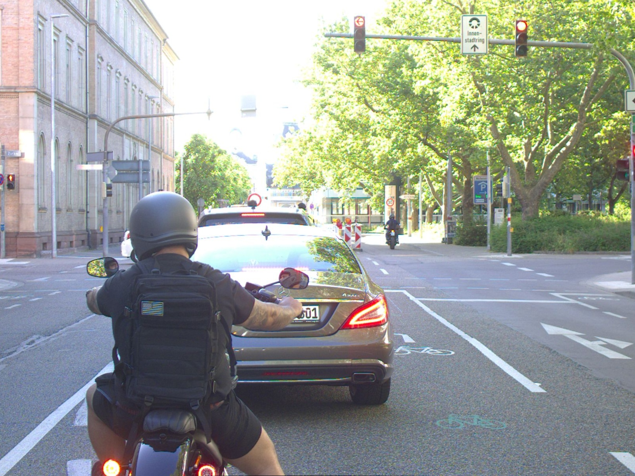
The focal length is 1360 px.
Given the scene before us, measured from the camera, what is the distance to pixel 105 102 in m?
60.6

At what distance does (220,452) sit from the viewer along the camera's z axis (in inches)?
197

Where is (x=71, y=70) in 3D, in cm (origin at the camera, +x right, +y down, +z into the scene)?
(-975, -659, 5372)

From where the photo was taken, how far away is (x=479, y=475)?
26.5 ft

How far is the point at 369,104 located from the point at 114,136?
2107 cm

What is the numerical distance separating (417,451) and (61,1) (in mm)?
44904

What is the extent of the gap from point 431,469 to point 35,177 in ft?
136

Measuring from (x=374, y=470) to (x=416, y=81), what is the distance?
61609 millimetres

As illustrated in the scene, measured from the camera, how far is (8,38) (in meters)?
48.4

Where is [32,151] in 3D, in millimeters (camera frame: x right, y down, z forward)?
(-10074, -3034, 47947)

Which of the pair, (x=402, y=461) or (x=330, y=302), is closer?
(x=402, y=461)

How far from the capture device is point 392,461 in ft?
27.8

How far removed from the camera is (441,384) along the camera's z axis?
1233 centimetres

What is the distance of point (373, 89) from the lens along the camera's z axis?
75.1m

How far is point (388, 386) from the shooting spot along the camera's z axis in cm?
1022

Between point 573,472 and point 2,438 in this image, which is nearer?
point 573,472

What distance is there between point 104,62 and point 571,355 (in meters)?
47.9

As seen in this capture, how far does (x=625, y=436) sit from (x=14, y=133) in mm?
41028

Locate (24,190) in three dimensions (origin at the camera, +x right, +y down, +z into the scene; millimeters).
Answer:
(-10439, -1669, 48271)

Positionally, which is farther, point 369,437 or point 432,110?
point 432,110

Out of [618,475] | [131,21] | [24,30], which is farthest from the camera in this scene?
[131,21]

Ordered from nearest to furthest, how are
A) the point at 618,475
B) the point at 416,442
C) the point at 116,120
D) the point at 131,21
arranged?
the point at 618,475 < the point at 416,442 < the point at 116,120 < the point at 131,21

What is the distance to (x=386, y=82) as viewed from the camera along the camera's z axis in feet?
232
